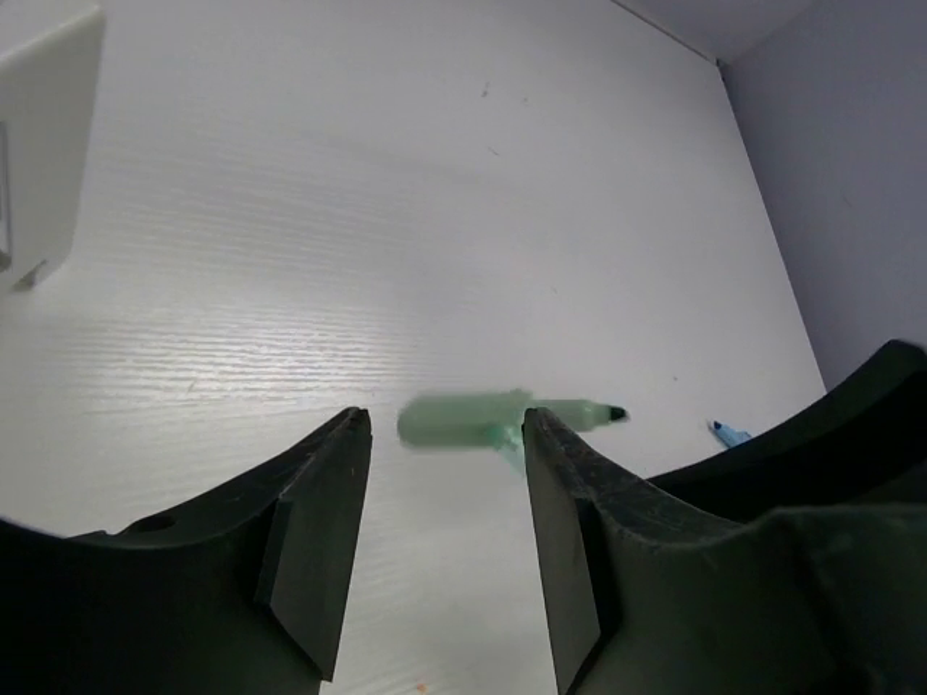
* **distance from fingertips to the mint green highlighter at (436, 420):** 15.7 cm
